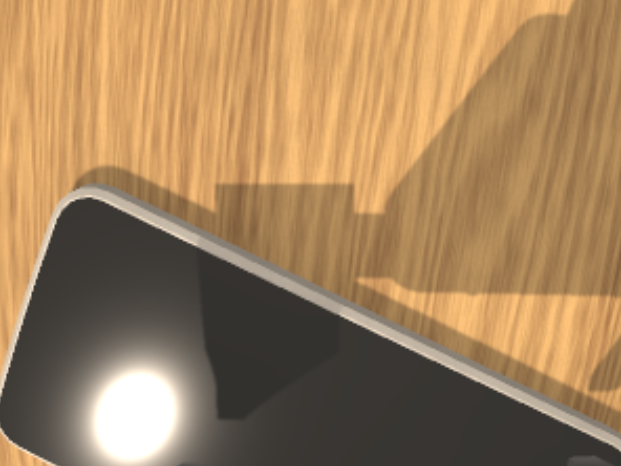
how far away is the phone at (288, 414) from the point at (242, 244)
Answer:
They're about 4.1 centimetres apart.
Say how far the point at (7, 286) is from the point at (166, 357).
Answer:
Estimated: 4.7 centimetres.
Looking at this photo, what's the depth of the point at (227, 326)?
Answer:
Estimated at 16.3 centimetres.
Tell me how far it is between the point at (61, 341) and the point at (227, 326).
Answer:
About 4.1 centimetres, straight-line.
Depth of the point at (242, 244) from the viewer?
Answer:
Roughly 16.7 centimetres.
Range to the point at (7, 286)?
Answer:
It's about 17.4 centimetres away.
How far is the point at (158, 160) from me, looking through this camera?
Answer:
Its depth is about 16.4 centimetres.
